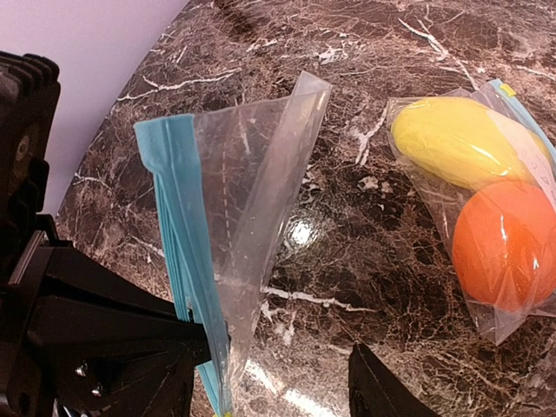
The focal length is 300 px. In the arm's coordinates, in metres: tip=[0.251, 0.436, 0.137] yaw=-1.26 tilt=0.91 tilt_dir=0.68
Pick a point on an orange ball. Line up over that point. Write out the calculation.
Orange ball: at (505, 234)
Where the gripper would land: (344, 338)
Offset right in the image ≈ 0.101 m
Offset up in the image ≈ 0.044 m
Image right, in the arm's axes = (cos(yaw), sin(yaw)) = (cos(-1.26), sin(-1.26)) = (0.306, -0.952)
Image up, in the arm's axes = (-sin(yaw), cos(yaw)) = (0.952, 0.306)
Move = offset right × image right + offset up × image up = 0.101 × (0.306, -0.952) + 0.044 × (0.952, 0.306) = (0.073, -0.083) m
Goal = tip + move = (0.251, 0.436) + (0.073, -0.083) = (0.324, 0.353) m
Distance to move = √(0.073² + (-0.083)²) = 0.111 m
Lined up already (within 0.02 m)? 0.111 ≥ 0.02, so no
